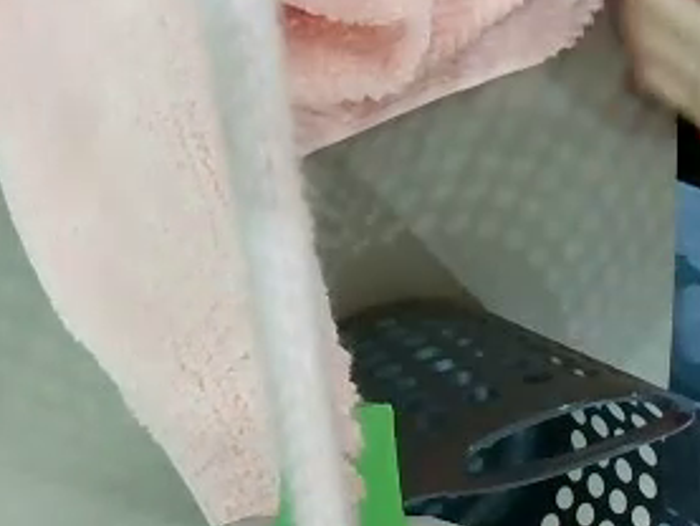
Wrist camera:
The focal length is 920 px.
### Which is farther out, the surface at (x=408, y=61) or the surface at (x=496, y=367)?
the surface at (x=408, y=61)

### Which is farther out, the surface at (x=549, y=408) or the surface at (x=572, y=54)?
the surface at (x=572, y=54)

### Which is farther out, the surface at (x=627, y=390) or the surface at (x=557, y=297)?
the surface at (x=557, y=297)

### Would the surface at (x=31, y=504) be more than 46 inches from the camera in this shot? Answer yes or no.
no

### How far do you reckon the surface at (x=557, y=297) is from the surface at (x=627, y=390), in inches?
9.0 inches

### So how far is the surface at (x=549, y=408) from the surface at (x=31, y=504), in inches?
12.6 inches

### How far off is the surface at (x=572, y=54) from the surface at (x=408, y=61), in inches?
5.2 inches

